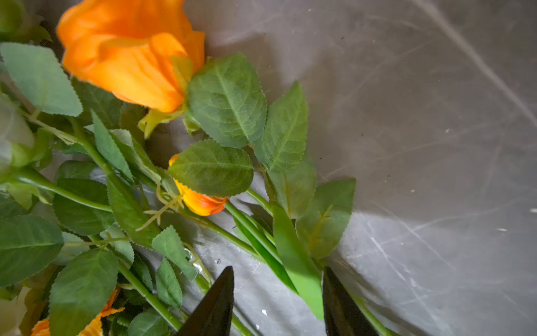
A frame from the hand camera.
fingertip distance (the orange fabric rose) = 11.8 cm.
